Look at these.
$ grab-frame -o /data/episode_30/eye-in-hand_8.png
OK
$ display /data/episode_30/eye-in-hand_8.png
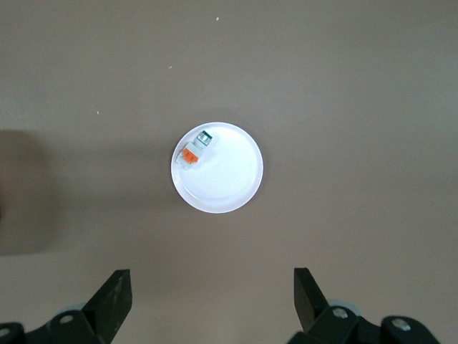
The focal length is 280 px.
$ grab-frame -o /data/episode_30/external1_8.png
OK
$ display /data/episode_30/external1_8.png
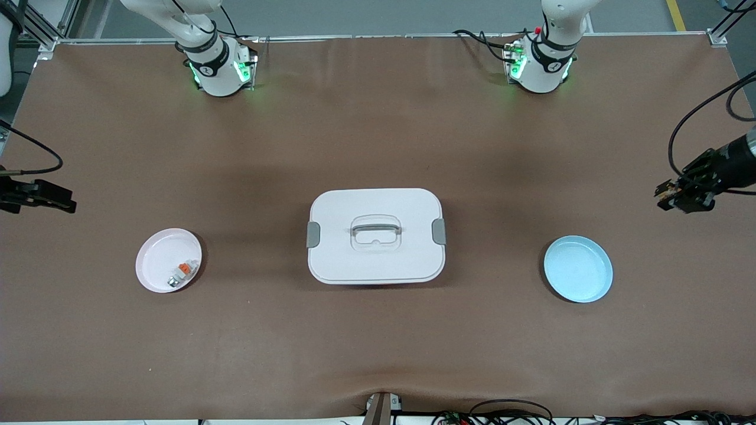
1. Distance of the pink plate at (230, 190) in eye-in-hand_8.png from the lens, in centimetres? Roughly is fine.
58 centimetres.
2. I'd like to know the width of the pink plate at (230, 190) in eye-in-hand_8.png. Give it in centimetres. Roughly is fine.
19 centimetres.
